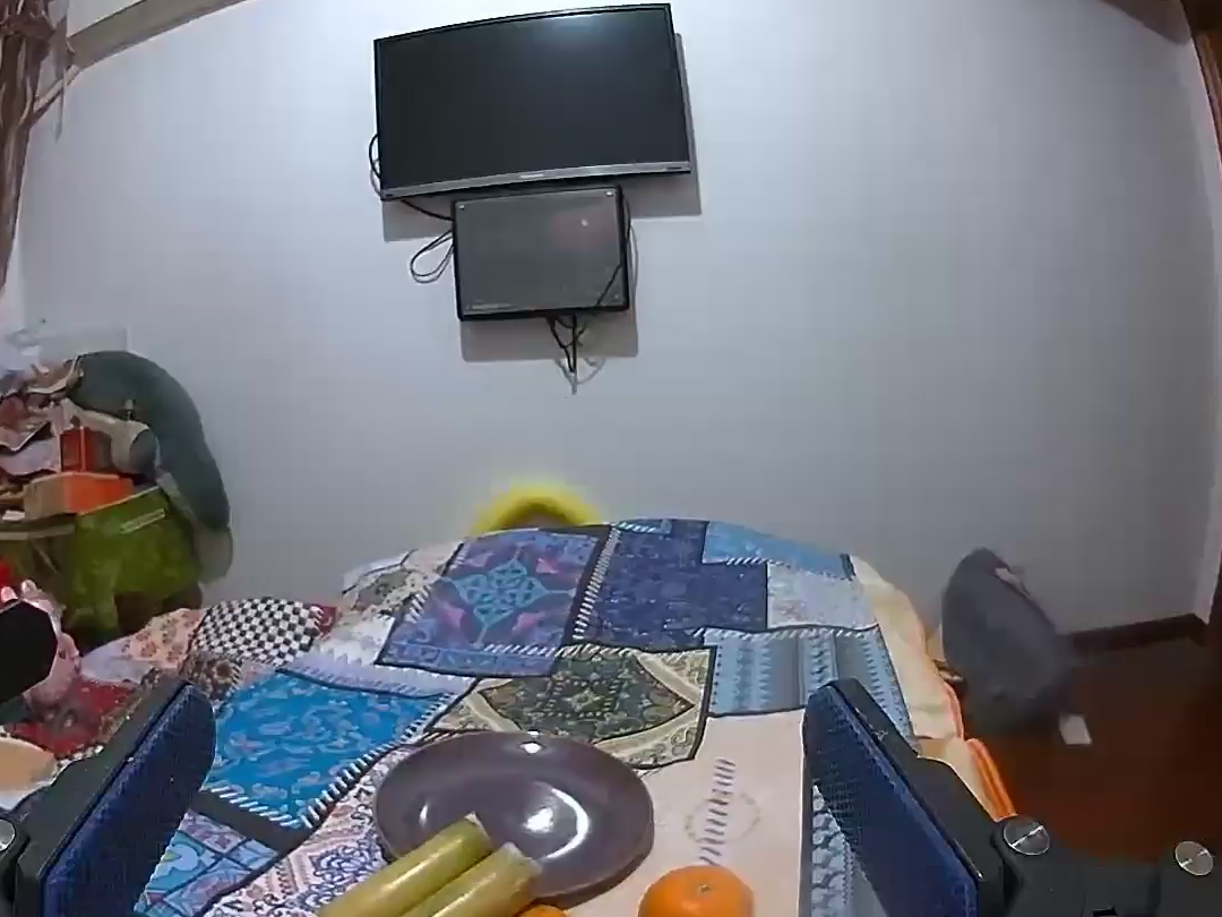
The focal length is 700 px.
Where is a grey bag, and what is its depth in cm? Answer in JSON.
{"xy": [1001, 640], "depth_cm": 131.3}
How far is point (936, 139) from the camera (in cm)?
131.9
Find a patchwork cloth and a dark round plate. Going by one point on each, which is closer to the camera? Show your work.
Patchwork cloth: pixel (637, 705), depth ≈ 62.8 cm
Dark round plate: pixel (568, 803), depth ≈ 47.7 cm
Depths: 47.7 < 62.8
Closer: dark round plate
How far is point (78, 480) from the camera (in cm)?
147.3
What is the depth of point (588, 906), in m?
0.37
